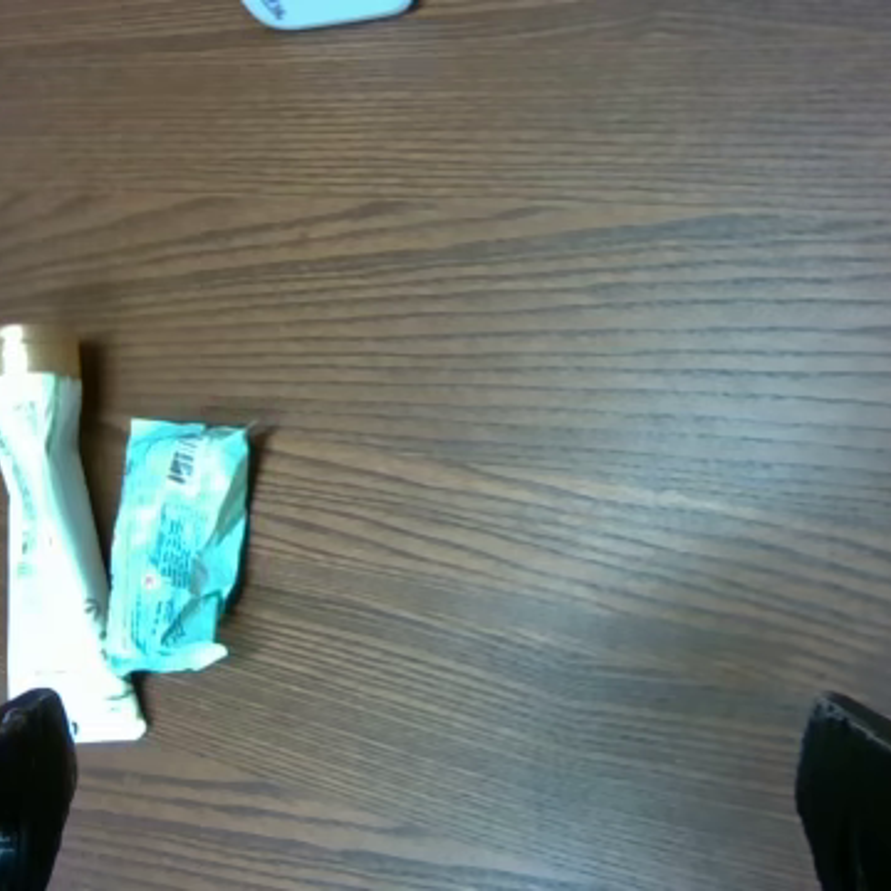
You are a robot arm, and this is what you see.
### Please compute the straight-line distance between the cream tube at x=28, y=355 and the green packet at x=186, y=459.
Just about 10.6 centimetres.

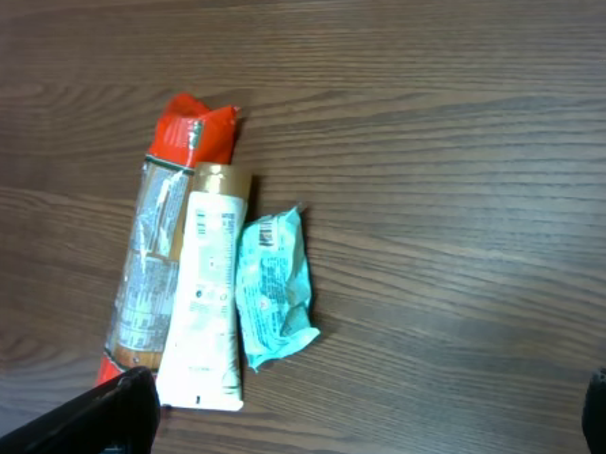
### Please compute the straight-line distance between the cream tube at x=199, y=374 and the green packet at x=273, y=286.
Just about 10.6 centimetres.

